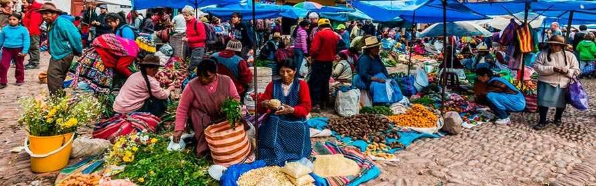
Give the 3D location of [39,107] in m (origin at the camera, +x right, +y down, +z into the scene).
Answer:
(-2.48, 0.14, 3.86)

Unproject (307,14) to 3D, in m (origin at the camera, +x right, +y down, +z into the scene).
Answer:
(0.32, -2.60, 13.30)

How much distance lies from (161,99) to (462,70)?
798 cm

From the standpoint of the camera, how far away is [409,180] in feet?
13.6

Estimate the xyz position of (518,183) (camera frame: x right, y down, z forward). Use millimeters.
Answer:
(2287, 937, 4188)

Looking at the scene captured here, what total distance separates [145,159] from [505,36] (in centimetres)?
748

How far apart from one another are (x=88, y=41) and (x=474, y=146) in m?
11.5

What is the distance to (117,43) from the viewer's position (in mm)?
5250

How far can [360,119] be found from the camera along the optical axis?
19.7ft

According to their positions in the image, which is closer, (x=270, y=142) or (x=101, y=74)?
(x=270, y=142)

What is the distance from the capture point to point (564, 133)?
622 cm

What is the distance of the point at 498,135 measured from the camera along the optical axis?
5.95m

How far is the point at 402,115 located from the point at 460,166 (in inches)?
82.9

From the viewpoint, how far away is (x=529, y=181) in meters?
4.22

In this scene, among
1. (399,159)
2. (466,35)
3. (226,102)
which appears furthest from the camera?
(466,35)

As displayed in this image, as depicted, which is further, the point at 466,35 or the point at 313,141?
the point at 466,35

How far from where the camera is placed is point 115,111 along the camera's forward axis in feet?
16.1

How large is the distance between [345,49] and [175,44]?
177 inches

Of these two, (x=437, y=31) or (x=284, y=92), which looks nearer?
(x=284, y=92)

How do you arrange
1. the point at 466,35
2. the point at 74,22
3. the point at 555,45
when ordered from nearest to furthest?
the point at 555,45, the point at 466,35, the point at 74,22

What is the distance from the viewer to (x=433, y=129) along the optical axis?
19.4ft

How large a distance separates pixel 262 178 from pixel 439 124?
3.47 metres

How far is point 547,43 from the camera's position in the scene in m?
6.22
